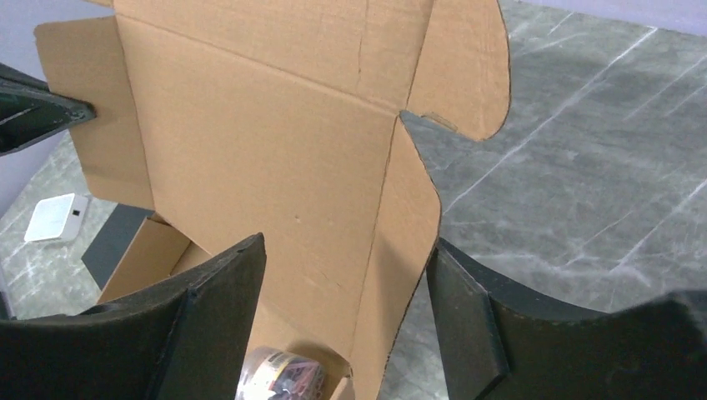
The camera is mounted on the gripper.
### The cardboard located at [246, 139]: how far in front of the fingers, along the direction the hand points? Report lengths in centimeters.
9.1 cm

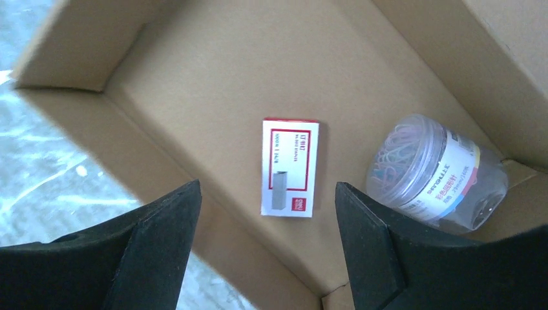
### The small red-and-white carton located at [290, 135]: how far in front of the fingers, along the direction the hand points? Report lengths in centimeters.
4.9 cm

